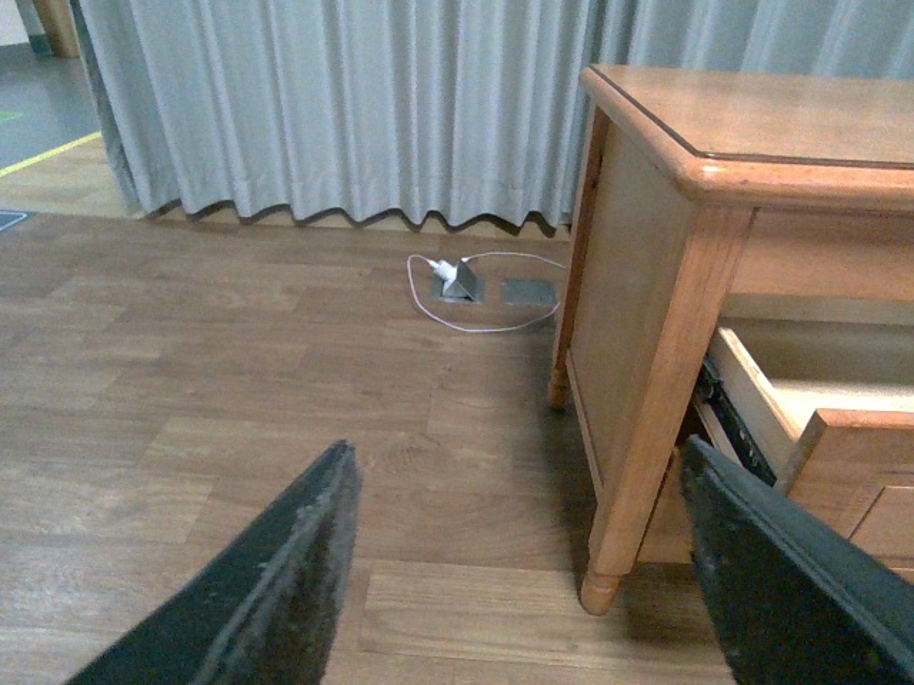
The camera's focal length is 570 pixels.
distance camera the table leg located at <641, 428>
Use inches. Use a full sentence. From the lens, the table leg located at <641, 428> is about 18.6 inches away.
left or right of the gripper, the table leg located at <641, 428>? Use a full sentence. In this image, the table leg located at <641, 428> sits on the gripper's right.
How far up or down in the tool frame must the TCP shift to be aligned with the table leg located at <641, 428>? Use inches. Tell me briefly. Move 8.9 inches down.
